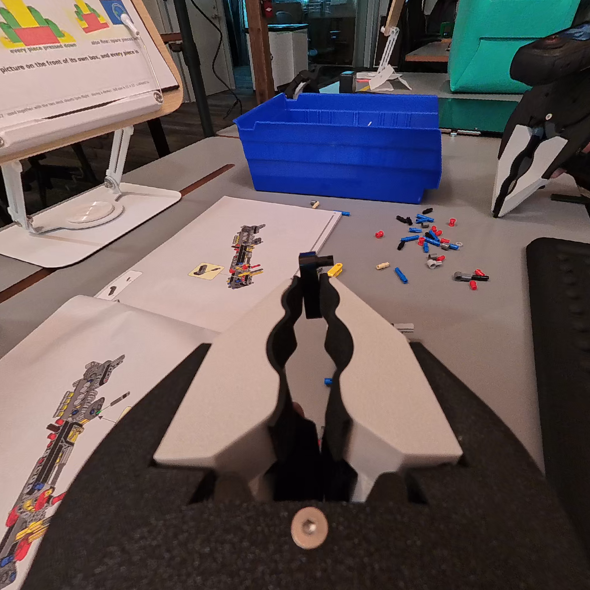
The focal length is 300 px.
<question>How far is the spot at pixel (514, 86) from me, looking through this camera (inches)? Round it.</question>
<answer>40</answer>
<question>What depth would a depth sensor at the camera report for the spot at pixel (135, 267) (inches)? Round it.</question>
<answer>14</answer>
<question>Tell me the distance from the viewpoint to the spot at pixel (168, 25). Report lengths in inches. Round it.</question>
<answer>169</answer>
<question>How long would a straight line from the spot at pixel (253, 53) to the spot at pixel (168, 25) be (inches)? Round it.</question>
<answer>49</answer>
